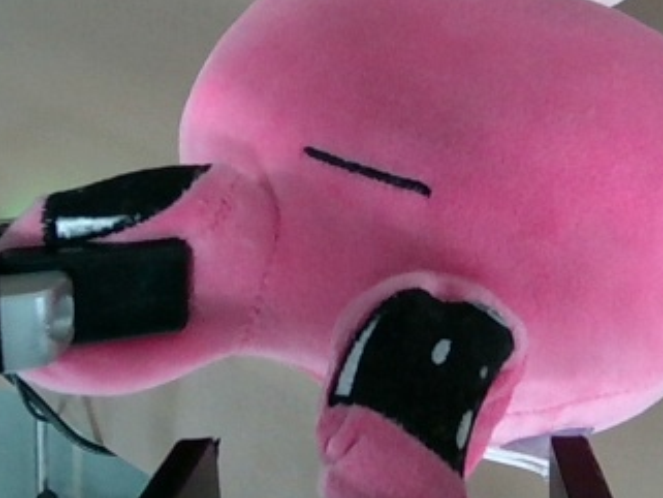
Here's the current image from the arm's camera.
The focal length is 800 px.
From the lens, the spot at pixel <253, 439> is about 85.2 centimetres away.
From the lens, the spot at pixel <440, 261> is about 19.6 centimetres away.
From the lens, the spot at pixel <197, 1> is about 66.0 centimetres away.
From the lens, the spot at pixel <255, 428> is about 84.4 centimetres away.
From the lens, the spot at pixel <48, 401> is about 103.5 centimetres away.
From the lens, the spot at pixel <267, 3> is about 21.7 centimetres away.
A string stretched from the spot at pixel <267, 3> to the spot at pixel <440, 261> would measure 8.6 centimetres.
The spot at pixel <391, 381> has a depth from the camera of 16.5 centimetres.
